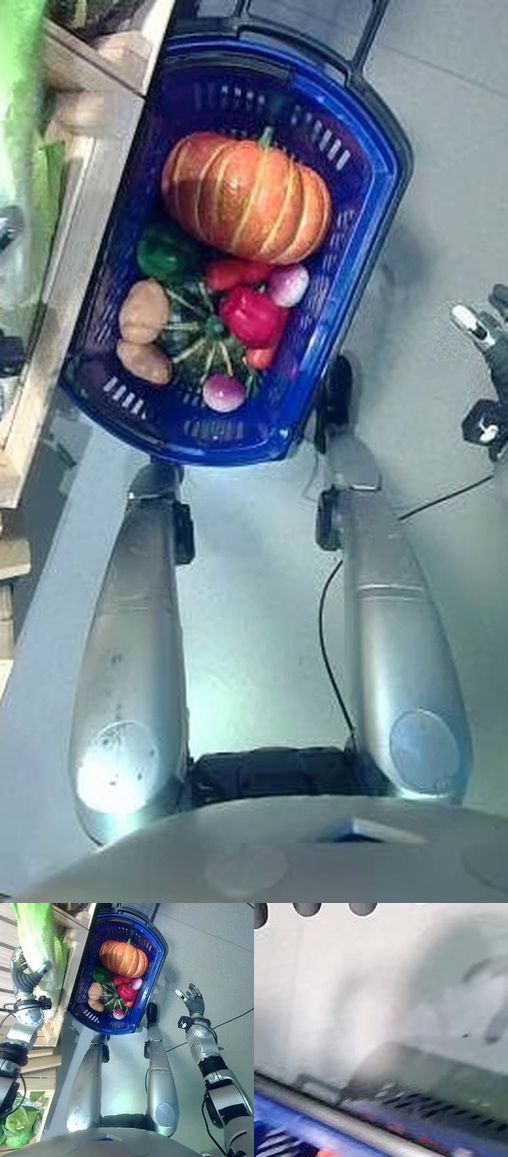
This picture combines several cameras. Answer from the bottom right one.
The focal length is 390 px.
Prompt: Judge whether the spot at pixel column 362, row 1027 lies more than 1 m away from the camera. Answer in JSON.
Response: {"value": false}

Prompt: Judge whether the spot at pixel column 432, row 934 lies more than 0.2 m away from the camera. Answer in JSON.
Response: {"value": true}

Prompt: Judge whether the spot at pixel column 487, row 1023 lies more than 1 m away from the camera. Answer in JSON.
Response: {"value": false}

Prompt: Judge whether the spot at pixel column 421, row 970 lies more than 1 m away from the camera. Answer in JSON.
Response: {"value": false}

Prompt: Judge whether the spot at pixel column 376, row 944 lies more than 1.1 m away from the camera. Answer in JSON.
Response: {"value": false}

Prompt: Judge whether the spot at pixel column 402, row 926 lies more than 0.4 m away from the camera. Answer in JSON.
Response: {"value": true}

